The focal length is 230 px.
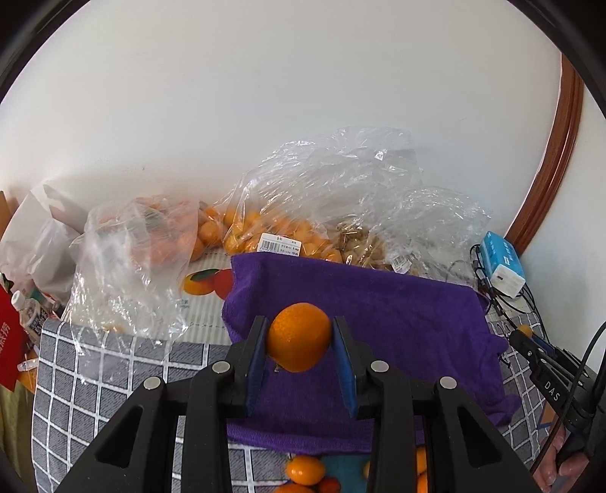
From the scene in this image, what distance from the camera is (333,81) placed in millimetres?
251

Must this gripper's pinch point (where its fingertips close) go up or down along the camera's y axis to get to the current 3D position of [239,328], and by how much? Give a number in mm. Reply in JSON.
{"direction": "down", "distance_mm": 25}

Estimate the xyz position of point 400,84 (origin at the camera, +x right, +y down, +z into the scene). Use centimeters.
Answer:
(15.1, -26.8, 24.9)

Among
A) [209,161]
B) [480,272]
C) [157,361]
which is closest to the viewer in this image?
[157,361]

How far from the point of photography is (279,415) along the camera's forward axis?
0.183 m

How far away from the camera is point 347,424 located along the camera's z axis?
182 mm

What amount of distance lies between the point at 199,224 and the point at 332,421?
30.1 cm

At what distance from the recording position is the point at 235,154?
31.8cm

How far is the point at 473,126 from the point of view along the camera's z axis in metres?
0.280

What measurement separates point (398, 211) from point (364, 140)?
0.140 metres

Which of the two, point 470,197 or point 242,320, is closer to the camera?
point 242,320

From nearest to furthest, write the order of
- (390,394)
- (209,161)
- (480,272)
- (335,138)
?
1. (390,394)
2. (335,138)
3. (209,161)
4. (480,272)

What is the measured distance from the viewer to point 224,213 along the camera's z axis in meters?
0.317

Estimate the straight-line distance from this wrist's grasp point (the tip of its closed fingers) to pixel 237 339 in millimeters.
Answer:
90

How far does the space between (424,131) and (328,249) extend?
261mm

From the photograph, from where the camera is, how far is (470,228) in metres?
0.311

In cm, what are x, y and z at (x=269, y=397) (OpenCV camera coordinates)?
(-2.8, 12.7, 19.4)

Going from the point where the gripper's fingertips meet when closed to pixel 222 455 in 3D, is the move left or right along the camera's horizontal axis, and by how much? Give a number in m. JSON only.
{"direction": "left", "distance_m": 0.019}

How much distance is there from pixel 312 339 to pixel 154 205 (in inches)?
11.69

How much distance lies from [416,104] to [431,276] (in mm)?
274

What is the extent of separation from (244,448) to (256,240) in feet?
0.822

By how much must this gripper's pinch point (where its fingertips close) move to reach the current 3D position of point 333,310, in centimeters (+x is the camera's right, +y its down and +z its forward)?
(4.2, 2.2, 14.7)

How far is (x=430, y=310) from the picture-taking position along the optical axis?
0.293 m

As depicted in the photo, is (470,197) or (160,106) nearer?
(160,106)

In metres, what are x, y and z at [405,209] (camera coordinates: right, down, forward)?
(0.166, -0.084, 0.332)

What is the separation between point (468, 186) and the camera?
367 millimetres

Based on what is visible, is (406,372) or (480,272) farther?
(480,272)
